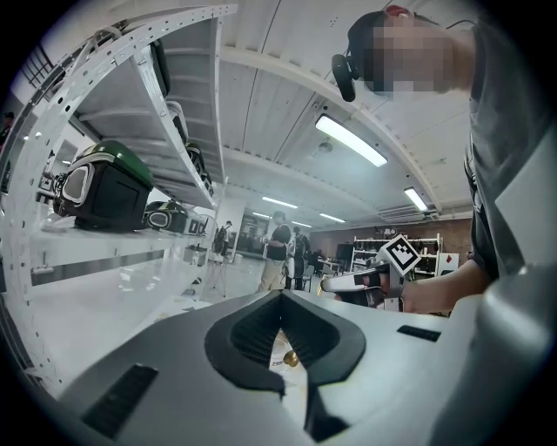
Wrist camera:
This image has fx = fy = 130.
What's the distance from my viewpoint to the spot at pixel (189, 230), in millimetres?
1178mm

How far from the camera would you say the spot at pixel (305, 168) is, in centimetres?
277.7cm

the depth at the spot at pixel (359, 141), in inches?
53.4in

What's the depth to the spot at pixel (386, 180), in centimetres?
232.7cm

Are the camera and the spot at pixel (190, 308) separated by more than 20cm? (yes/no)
Yes

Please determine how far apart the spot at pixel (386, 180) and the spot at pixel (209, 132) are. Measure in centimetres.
328.0cm

